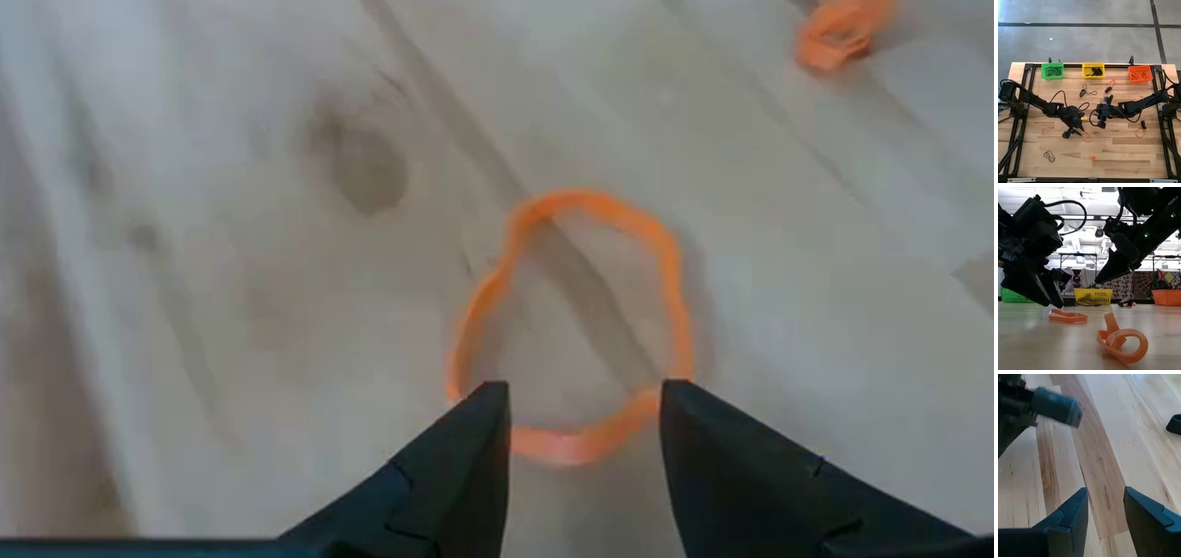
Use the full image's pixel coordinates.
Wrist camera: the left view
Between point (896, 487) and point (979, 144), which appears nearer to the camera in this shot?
point (896, 487)

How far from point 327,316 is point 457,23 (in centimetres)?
9.9

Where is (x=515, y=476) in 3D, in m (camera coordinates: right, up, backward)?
(0.004, -0.037, -0.117)

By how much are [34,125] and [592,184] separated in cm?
12.9

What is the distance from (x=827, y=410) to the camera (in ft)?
0.42

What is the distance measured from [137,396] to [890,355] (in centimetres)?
15.6

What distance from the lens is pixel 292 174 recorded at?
151 mm

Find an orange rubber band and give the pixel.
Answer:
[571,316]

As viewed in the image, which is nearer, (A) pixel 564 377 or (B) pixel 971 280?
(A) pixel 564 377

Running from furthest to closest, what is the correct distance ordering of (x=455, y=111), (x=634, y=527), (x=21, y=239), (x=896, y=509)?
(x=455, y=111) → (x=21, y=239) → (x=634, y=527) → (x=896, y=509)

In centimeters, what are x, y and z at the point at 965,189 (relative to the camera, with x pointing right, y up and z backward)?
(13.0, 2.5, -16.9)

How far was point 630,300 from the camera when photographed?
140 millimetres

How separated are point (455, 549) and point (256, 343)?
79mm

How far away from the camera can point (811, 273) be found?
149 millimetres

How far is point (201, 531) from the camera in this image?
108mm

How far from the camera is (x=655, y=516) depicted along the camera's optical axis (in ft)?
0.38

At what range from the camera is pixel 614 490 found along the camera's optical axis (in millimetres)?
117

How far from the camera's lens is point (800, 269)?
0.489 feet
